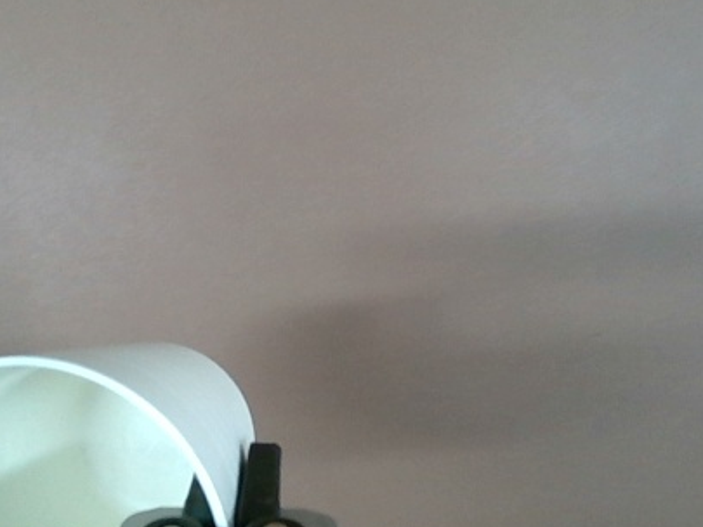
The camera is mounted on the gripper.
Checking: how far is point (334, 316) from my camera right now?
Roughly 34.0 centimeters
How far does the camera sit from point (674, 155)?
Roughly 35.4 centimeters
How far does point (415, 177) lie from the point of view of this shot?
Roughly 34.0 centimeters
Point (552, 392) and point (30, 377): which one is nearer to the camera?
Point (30, 377)
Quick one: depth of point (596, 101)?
Roughly 34.7 centimeters
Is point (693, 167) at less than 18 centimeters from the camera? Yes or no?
No
